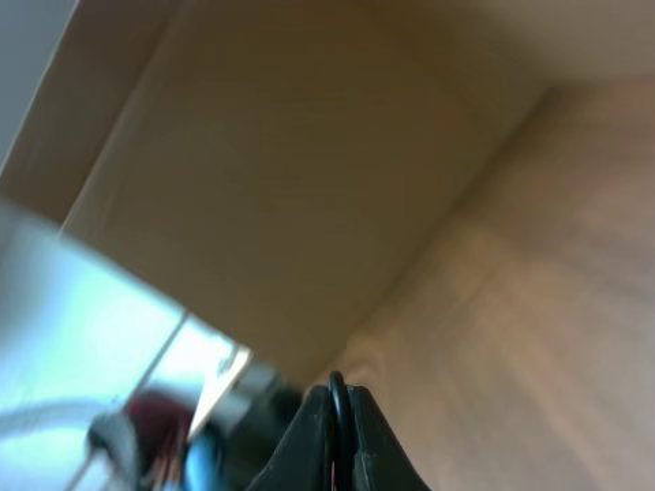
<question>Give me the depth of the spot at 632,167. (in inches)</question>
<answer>About 19.0in</answer>
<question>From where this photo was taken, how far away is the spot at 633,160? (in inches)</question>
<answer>About 19.2in</answer>
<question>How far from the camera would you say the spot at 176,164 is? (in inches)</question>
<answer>About 32.9in</answer>
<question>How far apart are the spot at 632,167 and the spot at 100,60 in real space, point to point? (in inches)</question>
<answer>About 33.2in</answer>
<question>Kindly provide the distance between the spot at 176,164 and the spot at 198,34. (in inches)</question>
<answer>About 9.1in</answer>
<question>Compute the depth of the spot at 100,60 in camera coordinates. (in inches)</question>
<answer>About 31.2in</answer>
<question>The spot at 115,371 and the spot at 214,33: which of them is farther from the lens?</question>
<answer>The spot at 115,371</answer>
